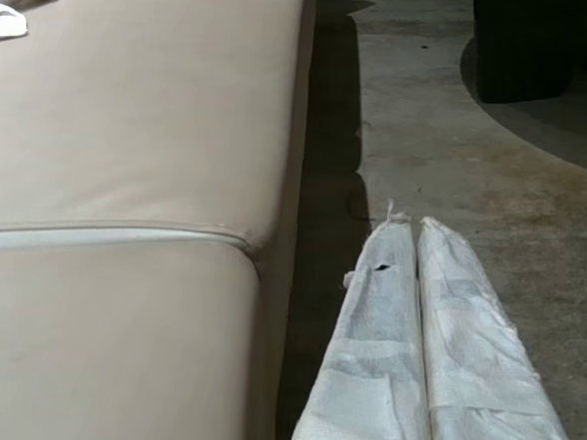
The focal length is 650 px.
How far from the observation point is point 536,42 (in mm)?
1475

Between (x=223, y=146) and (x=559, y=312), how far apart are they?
0.672 meters

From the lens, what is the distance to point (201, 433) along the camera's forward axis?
36.9cm

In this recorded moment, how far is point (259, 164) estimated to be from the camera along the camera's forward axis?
2.005 ft

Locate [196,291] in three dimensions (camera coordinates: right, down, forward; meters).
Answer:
(-0.068, 0.052, 0.465)

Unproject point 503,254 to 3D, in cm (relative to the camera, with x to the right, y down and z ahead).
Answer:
(38.1, 6.3, 113.5)

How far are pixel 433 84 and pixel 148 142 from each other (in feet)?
3.925

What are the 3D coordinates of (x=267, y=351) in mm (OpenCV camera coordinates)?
(-20, 102, 495)

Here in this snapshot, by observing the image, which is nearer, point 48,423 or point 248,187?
point 48,423

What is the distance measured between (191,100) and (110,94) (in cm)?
8.7

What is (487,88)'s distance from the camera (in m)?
1.562

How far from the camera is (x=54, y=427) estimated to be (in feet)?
1.232

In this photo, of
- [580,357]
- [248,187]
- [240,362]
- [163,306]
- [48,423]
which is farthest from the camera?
[580,357]

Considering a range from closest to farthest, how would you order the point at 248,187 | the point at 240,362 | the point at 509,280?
1. the point at 240,362
2. the point at 248,187
3. the point at 509,280

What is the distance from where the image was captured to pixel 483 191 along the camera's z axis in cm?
129.4

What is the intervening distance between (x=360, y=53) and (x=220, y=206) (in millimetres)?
1390

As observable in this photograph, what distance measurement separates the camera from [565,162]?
1369 mm

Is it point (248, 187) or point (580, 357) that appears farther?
point (580, 357)

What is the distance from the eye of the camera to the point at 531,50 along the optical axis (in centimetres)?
148.6

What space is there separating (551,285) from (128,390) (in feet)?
2.840

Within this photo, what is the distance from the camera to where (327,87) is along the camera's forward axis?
5.518ft

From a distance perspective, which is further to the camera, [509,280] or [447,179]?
[447,179]

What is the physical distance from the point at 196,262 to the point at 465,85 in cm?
134.2
